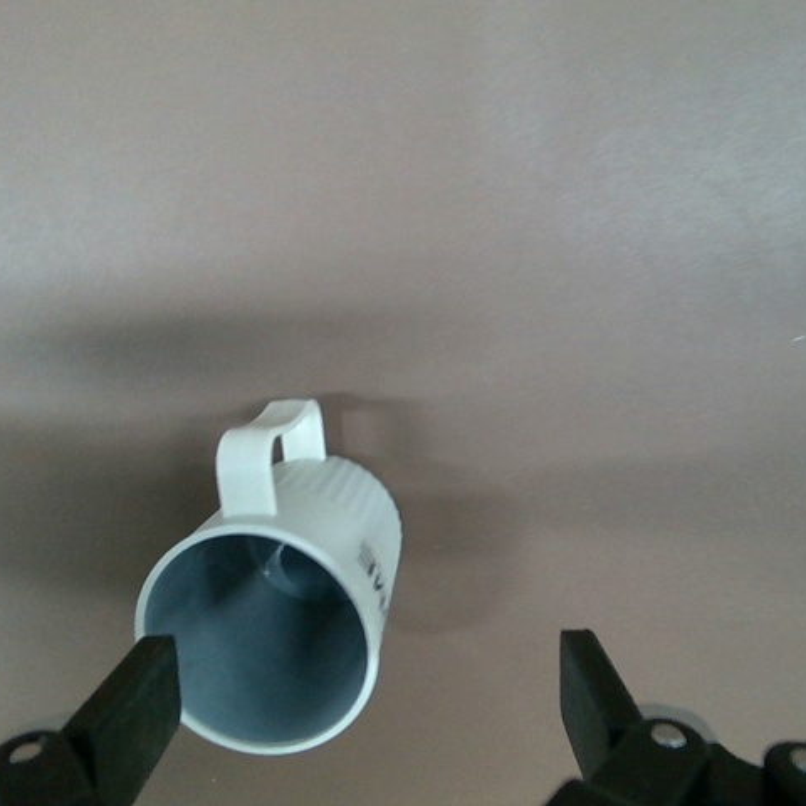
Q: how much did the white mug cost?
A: Can't tell its price from the photo.
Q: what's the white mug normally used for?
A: holding drinks
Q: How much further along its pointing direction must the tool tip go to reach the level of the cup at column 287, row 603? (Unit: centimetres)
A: 11.8 cm
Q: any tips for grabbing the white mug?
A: Grip it gently by the handle or the rim so it doesn't slip or chip.
